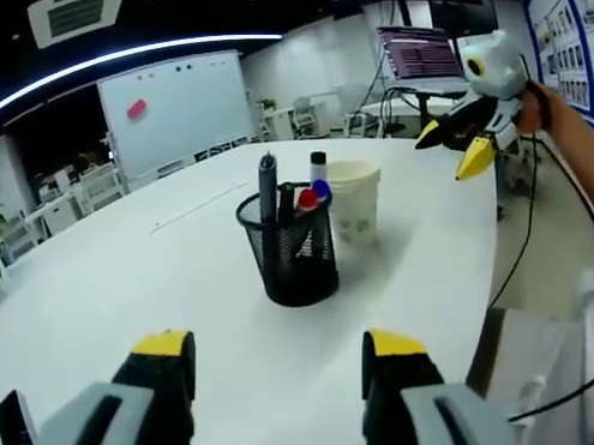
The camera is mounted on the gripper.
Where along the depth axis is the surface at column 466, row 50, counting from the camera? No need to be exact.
0.2 m.
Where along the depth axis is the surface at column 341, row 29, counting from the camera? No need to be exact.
3.9 m.
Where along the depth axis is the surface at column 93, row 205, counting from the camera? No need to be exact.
2.3 m.
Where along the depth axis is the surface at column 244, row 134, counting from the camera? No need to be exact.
1.5 m.
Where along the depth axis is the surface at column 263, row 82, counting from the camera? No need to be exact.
5.4 m.
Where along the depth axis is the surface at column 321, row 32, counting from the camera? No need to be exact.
4.2 m.
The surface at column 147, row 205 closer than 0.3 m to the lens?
No.
